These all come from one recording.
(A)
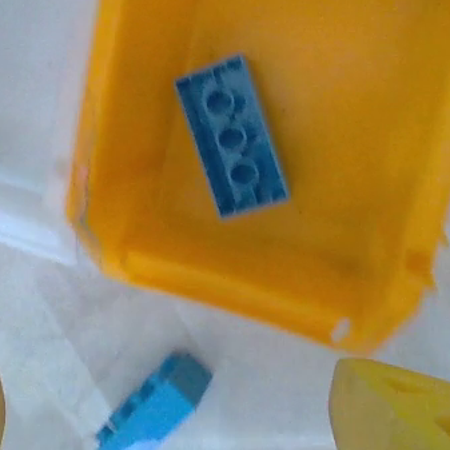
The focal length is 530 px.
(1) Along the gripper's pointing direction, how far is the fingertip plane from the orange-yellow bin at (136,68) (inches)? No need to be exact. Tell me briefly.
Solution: About 5 inches, forward only.
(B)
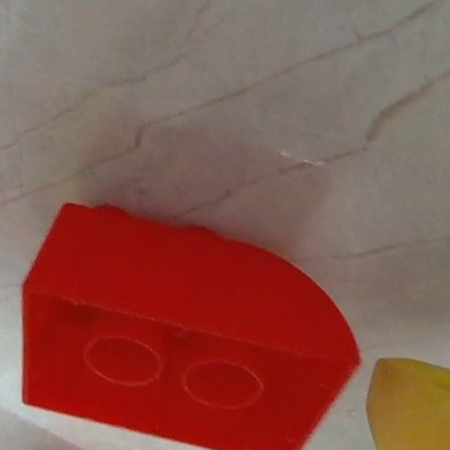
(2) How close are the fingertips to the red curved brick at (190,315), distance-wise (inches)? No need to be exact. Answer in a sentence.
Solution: That's about 1 inch.
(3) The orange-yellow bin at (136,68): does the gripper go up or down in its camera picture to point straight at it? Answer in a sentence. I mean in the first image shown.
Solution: Shift up, then it points at the orange-yellow bin at (136,68).
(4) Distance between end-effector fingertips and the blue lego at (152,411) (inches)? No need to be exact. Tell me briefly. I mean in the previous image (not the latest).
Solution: About 7 inches.
